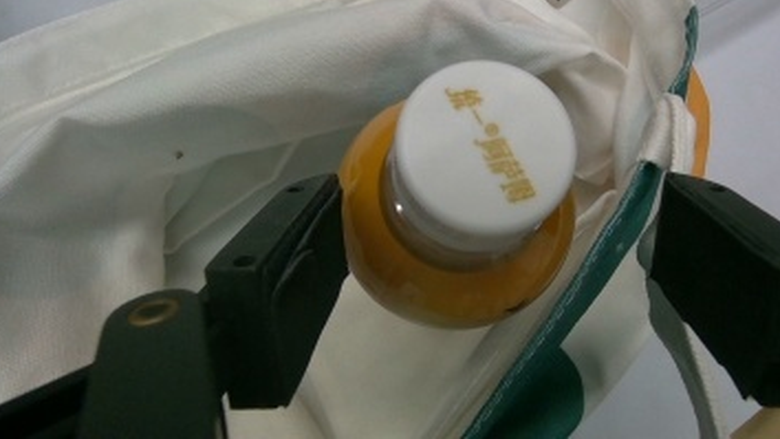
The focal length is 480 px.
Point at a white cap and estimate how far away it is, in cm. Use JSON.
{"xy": [483, 148], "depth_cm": 7.6}
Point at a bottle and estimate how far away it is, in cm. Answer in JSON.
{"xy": [459, 164], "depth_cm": 7.5}
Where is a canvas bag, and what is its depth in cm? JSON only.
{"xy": [192, 95], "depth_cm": 14.8}
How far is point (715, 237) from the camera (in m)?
0.080
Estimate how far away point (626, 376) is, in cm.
23.1
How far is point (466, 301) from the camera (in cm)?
10.6
